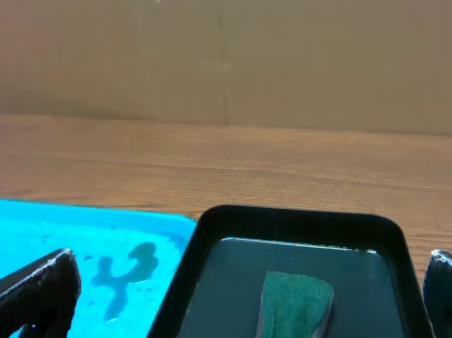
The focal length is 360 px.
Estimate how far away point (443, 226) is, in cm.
38.3
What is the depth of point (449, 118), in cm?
56.0
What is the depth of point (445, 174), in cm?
47.6
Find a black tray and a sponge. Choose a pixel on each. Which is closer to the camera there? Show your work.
Black tray: pixel (340, 248), depth ≈ 35.3 cm
Sponge: pixel (295, 300), depth ≈ 27.5 cm
Depths: 27.5 < 35.3
Answer: sponge
